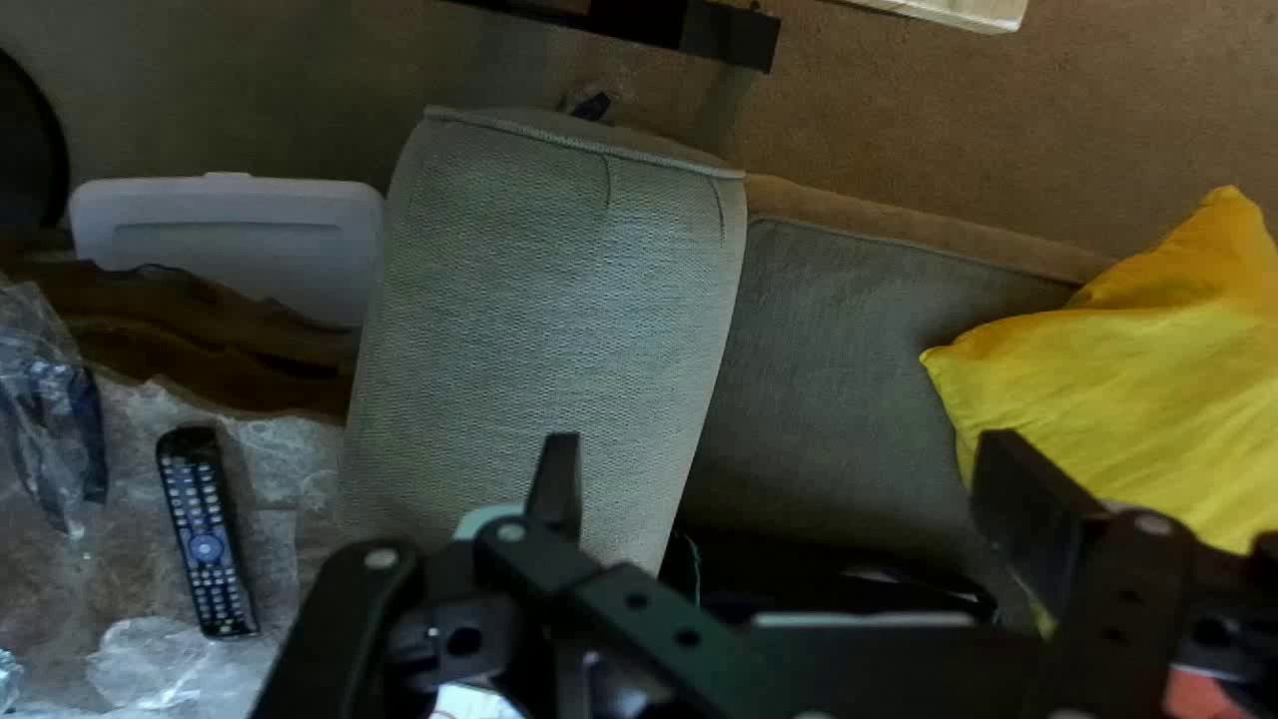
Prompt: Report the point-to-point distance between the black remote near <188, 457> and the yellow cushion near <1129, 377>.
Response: They're about 85.4 cm apart.

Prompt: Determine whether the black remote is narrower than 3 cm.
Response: No.

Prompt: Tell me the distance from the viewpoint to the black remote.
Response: Estimated at 62.1 cm.

